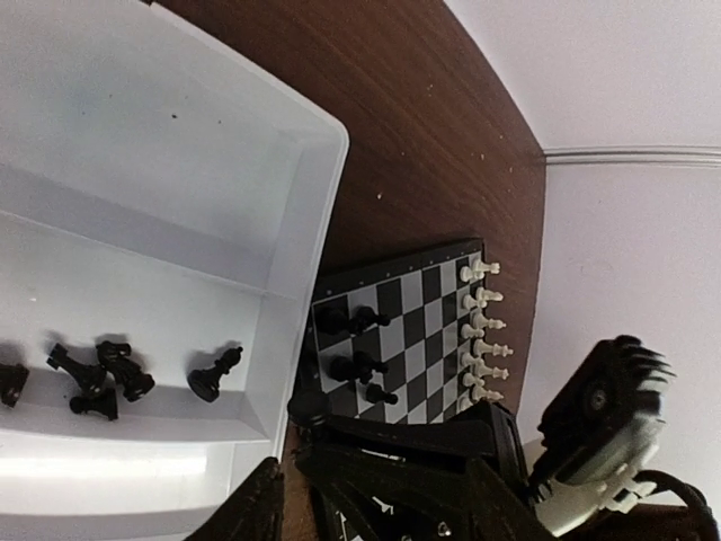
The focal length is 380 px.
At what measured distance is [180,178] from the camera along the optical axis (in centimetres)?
17.4

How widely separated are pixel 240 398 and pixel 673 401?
28.92 inches

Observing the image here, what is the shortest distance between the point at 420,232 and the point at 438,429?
0.773ft

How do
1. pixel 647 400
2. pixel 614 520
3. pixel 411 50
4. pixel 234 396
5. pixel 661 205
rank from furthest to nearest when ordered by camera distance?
pixel 661 205 > pixel 411 50 > pixel 234 396 > pixel 614 520 > pixel 647 400

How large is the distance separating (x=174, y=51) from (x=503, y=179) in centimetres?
47.3

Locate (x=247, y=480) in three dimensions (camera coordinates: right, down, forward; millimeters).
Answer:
(-29, 47, 78)

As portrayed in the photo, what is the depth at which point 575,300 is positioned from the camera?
0.693 meters

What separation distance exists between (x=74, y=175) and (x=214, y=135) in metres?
0.080

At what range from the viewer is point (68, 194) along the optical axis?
0.428 feet

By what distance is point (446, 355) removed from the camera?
378mm

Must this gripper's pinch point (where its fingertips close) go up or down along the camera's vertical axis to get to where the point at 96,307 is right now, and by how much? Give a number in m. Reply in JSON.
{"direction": "up", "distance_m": 0.041}

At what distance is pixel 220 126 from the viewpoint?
188 mm

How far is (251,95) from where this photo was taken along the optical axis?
0.180 m

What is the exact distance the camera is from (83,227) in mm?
138

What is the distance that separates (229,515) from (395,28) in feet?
1.246

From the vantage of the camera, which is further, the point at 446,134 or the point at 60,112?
the point at 446,134

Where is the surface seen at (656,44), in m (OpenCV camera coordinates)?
(0.403, -0.334, 0.357)

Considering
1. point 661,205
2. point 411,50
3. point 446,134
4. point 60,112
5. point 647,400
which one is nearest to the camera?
point 647,400

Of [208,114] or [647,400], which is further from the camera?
[208,114]

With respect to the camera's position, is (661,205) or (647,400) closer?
(647,400)

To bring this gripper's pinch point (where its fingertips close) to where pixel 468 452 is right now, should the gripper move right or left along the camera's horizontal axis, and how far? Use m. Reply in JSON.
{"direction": "right", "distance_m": 0.038}

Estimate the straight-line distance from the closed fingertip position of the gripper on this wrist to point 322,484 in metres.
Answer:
0.047

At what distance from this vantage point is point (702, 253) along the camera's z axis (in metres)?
0.540

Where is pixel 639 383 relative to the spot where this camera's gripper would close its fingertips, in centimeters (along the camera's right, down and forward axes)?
(8.4, -2.1, 0.3)

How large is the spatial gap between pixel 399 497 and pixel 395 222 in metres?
0.239

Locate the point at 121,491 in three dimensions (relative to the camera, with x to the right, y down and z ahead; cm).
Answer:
(-13.3, 11.2, 15.1)

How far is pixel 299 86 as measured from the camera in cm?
23.1
